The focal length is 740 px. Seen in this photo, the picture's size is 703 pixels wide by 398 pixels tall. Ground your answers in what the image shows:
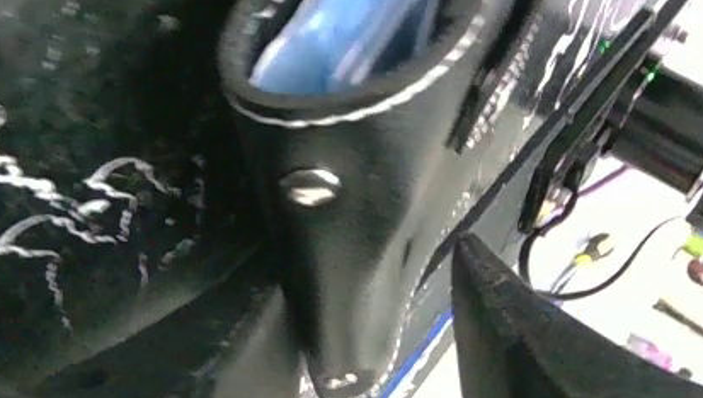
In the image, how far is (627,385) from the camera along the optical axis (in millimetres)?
70

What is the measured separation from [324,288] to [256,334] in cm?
1.7

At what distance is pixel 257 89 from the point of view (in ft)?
0.26

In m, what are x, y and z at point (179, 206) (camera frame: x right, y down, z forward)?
(-0.025, 0.001, 0.111)

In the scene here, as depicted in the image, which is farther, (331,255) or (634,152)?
(634,152)

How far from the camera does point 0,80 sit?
7.2 centimetres

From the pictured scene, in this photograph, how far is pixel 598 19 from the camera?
0.927 feet

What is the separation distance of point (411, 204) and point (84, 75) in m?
0.04

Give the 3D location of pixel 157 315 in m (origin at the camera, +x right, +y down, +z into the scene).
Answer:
(-0.032, 0.019, 0.124)

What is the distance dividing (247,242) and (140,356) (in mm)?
54

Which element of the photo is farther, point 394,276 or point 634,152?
point 634,152

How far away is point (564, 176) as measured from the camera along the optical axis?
38.4cm

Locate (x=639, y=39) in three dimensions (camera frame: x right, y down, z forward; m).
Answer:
(0.154, -0.085, 0.380)

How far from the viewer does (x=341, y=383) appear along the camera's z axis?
5.87 inches

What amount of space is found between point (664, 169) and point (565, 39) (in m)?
0.18

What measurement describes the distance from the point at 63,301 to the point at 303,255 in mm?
32

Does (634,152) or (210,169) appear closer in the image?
(210,169)

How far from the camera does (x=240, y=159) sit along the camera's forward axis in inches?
4.67

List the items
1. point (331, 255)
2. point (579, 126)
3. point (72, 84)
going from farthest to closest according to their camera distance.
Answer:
point (579, 126)
point (331, 255)
point (72, 84)

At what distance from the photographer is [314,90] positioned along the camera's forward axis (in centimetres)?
8.3

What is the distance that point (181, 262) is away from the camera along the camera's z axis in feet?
0.40

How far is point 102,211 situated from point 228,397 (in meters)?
0.03

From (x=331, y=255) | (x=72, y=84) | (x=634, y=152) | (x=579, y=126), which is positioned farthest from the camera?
(x=634, y=152)
